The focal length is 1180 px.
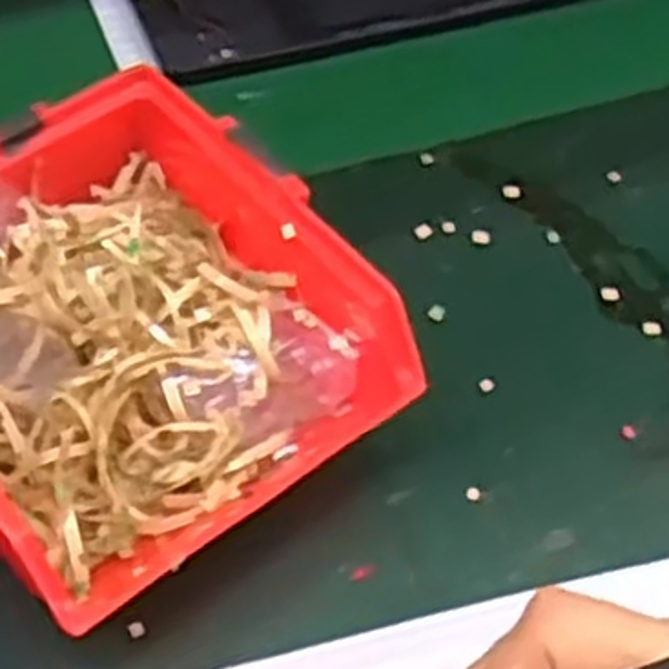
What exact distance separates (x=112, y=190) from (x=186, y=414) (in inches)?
3.30

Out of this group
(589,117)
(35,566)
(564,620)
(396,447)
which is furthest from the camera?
(589,117)

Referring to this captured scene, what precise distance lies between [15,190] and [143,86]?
5.0cm

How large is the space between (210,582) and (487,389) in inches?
4.35

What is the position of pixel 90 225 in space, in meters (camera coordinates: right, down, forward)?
(-0.073, -0.032, 0.353)

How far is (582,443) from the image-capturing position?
372 millimetres

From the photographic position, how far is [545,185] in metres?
0.438

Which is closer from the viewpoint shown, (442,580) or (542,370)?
(442,580)

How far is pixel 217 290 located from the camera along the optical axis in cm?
34.5

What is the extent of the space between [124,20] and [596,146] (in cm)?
20.0

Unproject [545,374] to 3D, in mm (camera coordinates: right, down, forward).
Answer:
(69, 13, 388)

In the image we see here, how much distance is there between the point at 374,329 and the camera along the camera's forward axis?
13.06 inches

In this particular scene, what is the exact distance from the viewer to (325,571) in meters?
0.341

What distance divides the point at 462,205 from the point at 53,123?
15.0cm

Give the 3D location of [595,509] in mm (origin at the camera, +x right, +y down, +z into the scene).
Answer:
(79, 53, 358)

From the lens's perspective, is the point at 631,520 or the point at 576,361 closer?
the point at 631,520

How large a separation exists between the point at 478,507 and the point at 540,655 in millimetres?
110

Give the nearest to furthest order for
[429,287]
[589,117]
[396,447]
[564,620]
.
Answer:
[564,620], [396,447], [429,287], [589,117]

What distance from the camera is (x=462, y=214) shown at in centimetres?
42.6

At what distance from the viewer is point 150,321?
0.345 metres

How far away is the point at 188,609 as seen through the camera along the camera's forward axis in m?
0.333

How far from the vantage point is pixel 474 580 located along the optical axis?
34.0 centimetres

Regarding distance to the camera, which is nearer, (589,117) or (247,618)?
(247,618)
